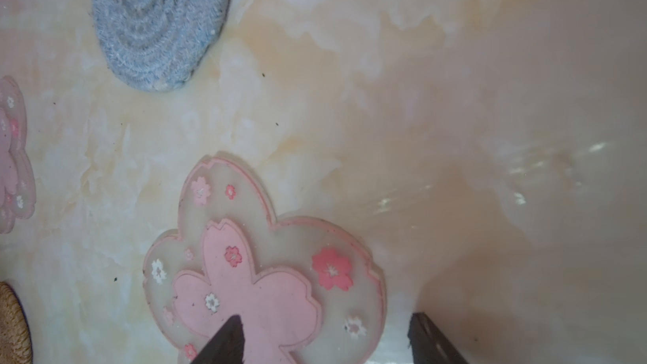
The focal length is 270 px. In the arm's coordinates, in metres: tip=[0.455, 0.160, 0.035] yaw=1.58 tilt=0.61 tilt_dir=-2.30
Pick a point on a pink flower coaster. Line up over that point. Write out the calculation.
Pink flower coaster: pixel (289, 273)
Where the gripper would land: (344, 304)
Error right in the image ≈ -0.027 m
Error up in the image ≈ 0.007 m
Image right, in the arm's axes = (cos(yaw), sin(yaw)) = (cos(1.58), sin(1.58)) = (-0.009, 1.000)
Image up, in the arm's axes = (-sin(yaw), cos(yaw)) = (-1.000, -0.009)
Move = error right × image right + error up × image up = -0.027 × (-0.009, 1.000) + 0.007 × (-1.000, -0.009) = (-0.007, -0.027) m
Target = tip + move = (0.455, 0.160) + (-0.007, -0.027) = (0.448, 0.133) m
Length of the move = √((-0.007)² + (-0.027)²) = 0.028 m
Lined up to begin with (within 0.02 m)? 0.028 ≥ 0.02, so no
